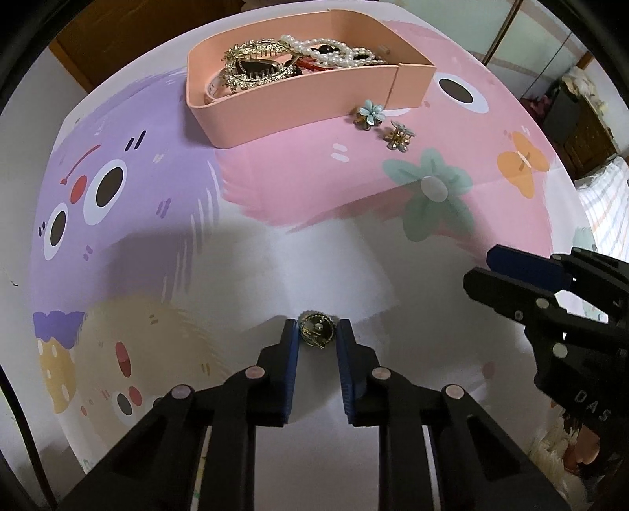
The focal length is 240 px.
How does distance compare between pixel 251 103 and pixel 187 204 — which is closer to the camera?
pixel 251 103

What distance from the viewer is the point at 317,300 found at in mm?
134

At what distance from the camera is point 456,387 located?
0.07 m

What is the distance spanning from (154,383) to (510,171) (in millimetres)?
331

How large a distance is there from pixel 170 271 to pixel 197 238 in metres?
0.03

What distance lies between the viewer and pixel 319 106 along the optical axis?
14.3cm

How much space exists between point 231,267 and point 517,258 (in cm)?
17.2

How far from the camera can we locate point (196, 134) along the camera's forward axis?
0.16 m

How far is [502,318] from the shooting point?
12.8cm

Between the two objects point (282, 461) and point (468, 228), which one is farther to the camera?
point (468, 228)

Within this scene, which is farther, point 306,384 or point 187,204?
point 187,204

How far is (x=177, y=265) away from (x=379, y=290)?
0.414 ft

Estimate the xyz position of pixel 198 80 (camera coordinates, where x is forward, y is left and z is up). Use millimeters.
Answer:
(140, 95, 155)

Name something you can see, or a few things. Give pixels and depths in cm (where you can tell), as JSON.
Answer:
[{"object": "gold rhinestone hair clip", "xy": [252, 67], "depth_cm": 14.8}, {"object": "small gold brooch", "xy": [317, 332], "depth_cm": 12.8}, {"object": "tablecloth", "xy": [275, 271], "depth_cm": 13.8}, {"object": "pearl necklace", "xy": [339, 61]}, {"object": "pink tray", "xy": [299, 106], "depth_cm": 13.8}]

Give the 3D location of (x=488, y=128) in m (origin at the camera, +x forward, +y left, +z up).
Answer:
(0.162, -0.173, 0.136)

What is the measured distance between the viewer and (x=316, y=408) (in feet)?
0.40

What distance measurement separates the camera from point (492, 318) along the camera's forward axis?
0.421ft

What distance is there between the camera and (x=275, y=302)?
0.13 metres
